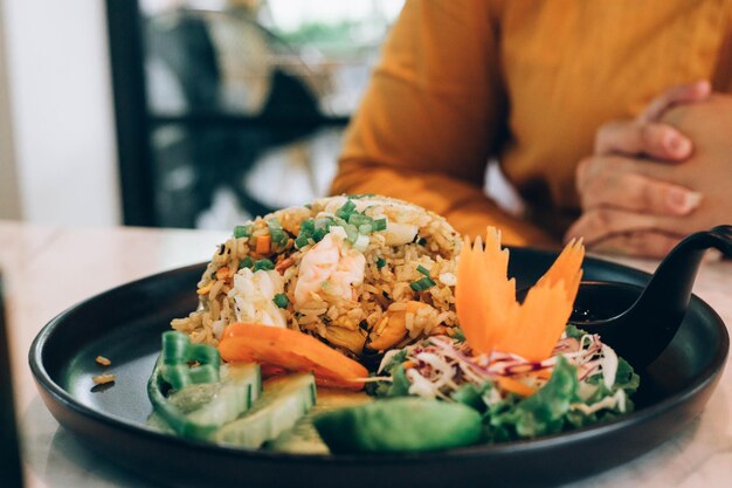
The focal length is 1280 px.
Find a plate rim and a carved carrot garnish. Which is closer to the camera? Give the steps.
Plate rim: pixel (379, 459), depth ≈ 40.5 cm
Carved carrot garnish: pixel (502, 306), depth ≈ 48.5 cm
Compare the depths: 40.5 < 48.5
Answer: plate rim
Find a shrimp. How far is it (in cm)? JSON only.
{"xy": [329, 270], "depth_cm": 53.4}
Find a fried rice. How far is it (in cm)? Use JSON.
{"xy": [335, 275], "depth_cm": 53.4}
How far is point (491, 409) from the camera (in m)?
0.443
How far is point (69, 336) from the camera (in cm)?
56.1
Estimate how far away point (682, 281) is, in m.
0.523
